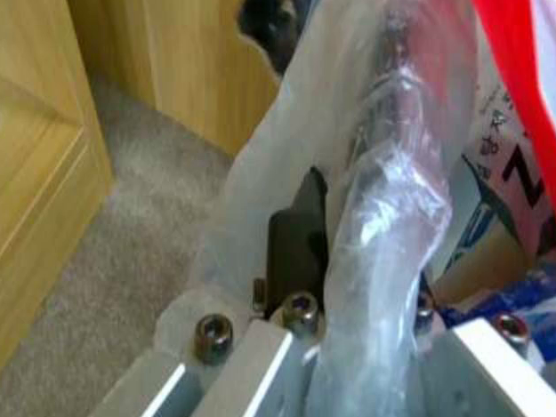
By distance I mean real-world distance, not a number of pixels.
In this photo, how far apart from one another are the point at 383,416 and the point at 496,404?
24 mm

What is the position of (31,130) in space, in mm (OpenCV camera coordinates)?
(-209, -50, 370)

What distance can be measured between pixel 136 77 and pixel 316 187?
0.406m

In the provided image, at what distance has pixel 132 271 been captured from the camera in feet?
1.403

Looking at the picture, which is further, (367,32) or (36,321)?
(36,321)

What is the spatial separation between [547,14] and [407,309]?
0.077 meters

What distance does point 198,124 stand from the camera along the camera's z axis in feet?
1.593

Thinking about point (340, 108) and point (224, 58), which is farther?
point (224, 58)

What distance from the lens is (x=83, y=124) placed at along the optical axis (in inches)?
14.78

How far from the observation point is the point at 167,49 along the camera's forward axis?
0.431 m

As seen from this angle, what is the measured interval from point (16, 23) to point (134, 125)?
0.175 meters

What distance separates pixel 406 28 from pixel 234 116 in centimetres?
34.3

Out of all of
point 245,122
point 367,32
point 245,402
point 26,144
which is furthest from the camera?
point 245,122

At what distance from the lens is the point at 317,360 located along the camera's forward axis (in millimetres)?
94

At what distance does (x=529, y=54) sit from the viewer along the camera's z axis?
0.118m

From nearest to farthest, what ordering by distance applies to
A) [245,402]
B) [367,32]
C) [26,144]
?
[245,402], [367,32], [26,144]

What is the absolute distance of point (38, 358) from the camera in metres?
0.385

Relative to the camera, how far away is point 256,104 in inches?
16.89

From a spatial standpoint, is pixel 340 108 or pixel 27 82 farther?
pixel 27 82

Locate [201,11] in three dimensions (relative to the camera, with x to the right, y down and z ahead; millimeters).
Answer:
(-67, -131, 383)

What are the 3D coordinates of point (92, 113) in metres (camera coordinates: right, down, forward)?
(-0.162, -0.063, 0.381)

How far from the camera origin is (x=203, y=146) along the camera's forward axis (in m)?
0.494

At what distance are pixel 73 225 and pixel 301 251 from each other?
0.358 m
